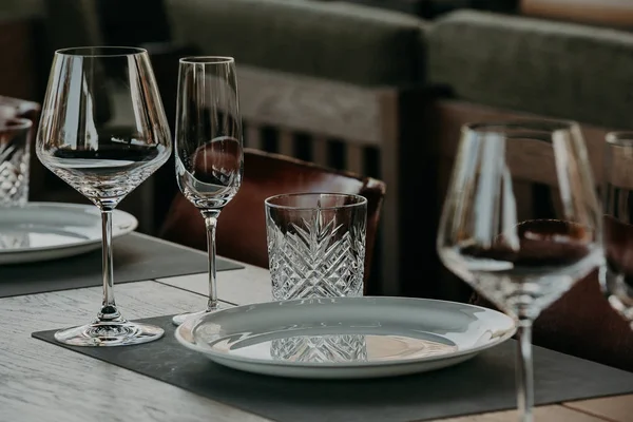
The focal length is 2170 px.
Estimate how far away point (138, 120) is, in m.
1.786
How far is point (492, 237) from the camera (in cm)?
138.0
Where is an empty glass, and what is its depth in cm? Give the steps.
Pixel: (103, 154)
Opposite edges: (99, 49), (110, 344)
Size in pixels = sqrt((110 - 99)**2 + (344 - 49)**2) = 295 px
Physical size ~ 24.3 cm
Depth = focal length * physical size / size in pixels = 2170 * 24.3 / 295 = 178.7 cm
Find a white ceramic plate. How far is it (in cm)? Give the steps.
Pixel: (346, 334)
Opposite edges: (178, 341), (514, 331)
Size in pixels = sqrt((514 - 178)**2 + (341 - 331)**2) = 336 px
Physical size ~ 27.0 cm
Depth = focal length * physical size / size in pixels = 2170 * 27.0 / 336 = 174.4 cm
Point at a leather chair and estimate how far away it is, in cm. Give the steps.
Pixel: (252, 211)
Opposite edges: (161, 228), (385, 188)
Size in pixels = sqrt((385 - 161)**2 + (228 - 188)**2) = 228 px
Physical size ~ 25.0 cm
Depth = focal length * physical size / size in pixels = 2170 * 25.0 / 228 = 237.9 cm
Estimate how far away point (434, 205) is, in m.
3.573
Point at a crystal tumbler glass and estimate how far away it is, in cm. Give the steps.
Pixel: (315, 245)
Opposite edges: (313, 296), (319, 193)
Size in pixels = sqrt((319 - 313)**2 + (296 - 193)**2) = 103 px
Physical size ~ 8.7 cm
Depth = focal length * physical size / size in pixels = 2170 * 8.7 / 103 = 183.3 cm
